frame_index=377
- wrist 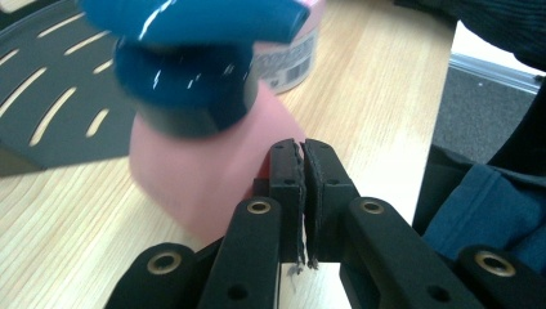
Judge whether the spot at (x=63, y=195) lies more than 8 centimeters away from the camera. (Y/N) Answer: Y.
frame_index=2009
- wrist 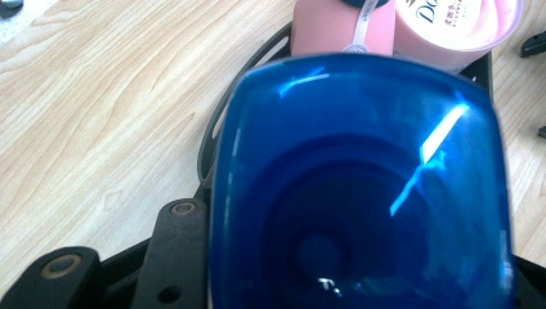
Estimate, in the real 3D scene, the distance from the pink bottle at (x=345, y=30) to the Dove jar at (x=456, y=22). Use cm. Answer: 9.7 centimeters.
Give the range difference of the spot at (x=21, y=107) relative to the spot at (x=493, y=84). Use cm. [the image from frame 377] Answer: -73.0 centimeters.
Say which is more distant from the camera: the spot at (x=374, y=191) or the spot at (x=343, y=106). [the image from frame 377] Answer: The spot at (x=343, y=106).
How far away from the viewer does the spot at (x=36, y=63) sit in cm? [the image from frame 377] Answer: 24.4 centimeters.
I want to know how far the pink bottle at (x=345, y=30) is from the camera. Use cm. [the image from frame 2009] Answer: 16.3 centimeters.
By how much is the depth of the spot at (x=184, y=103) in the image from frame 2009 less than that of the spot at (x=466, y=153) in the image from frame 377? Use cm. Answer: 57.5 centimeters.
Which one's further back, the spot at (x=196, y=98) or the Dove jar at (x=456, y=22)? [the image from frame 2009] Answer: The spot at (x=196, y=98).
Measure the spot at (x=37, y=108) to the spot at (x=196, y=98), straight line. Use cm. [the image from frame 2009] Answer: 14.6 centimeters.
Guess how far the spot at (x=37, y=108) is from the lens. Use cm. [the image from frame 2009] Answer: 25.6 centimeters.
